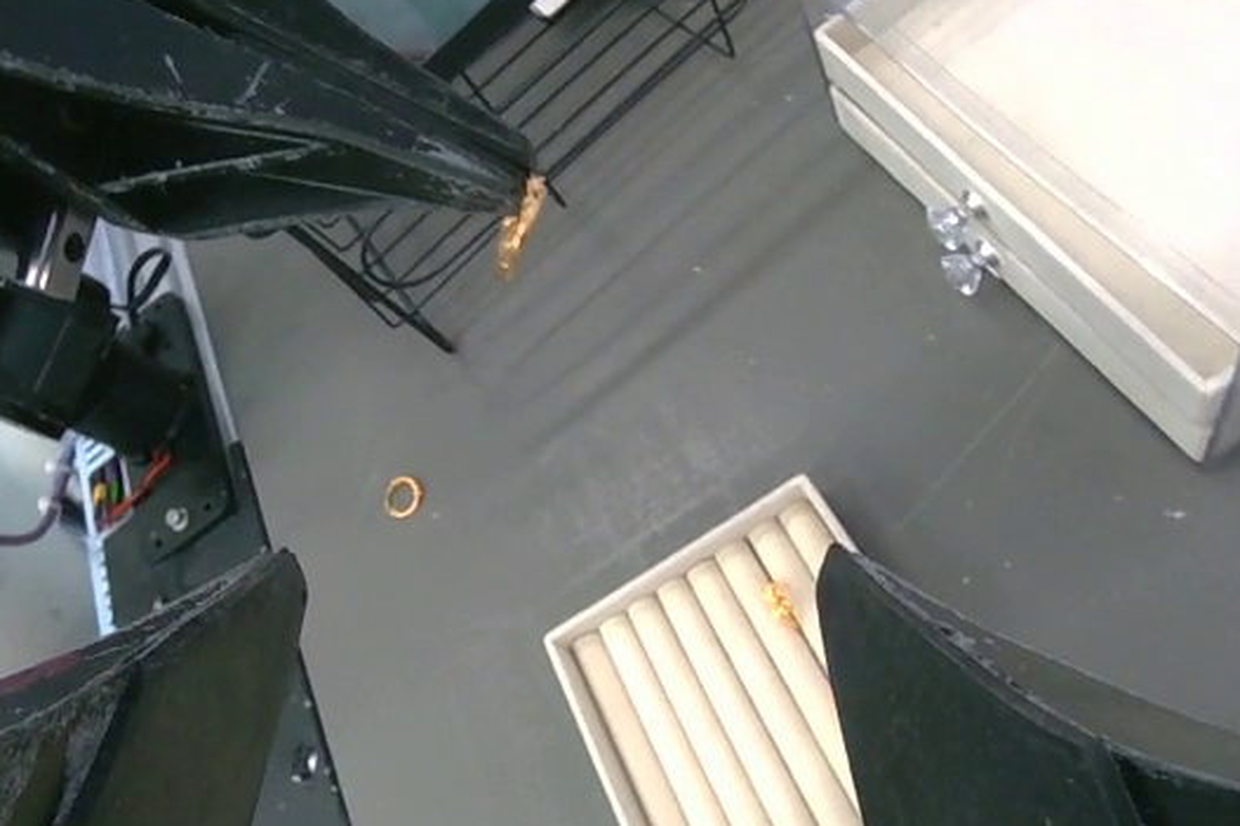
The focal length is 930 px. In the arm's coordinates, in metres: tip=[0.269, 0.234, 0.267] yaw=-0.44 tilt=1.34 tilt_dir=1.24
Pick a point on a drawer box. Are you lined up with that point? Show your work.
Drawer box: at (1092, 74)
Where the gripper would land if lowered straight down: (834, 753)
Gap right in the image ≈ 0.141 m
Gap up in the image ≈ 0.247 m
Image right, in the arm's axes = (cos(yaw), sin(yaw)) = (cos(-0.44), sin(-0.44)) = (0.905, -0.426)
Image up, in the arm's axes = (-sin(yaw), cos(yaw)) = (0.426, 0.905)
Move = gap right * image right + gap up * image up = 0.141 * (0.905, -0.426) + 0.247 * (0.426, 0.905) = (0.233, 0.163) m
Target = tip + move = (0.269, 0.234) + (0.233, 0.163) = (0.502, 0.397) m
Distance to move = sqrt(0.233^2 + 0.163^2) = 0.284 m
Lined up (within 0.02 m)? 0.284 >= 0.02, so no
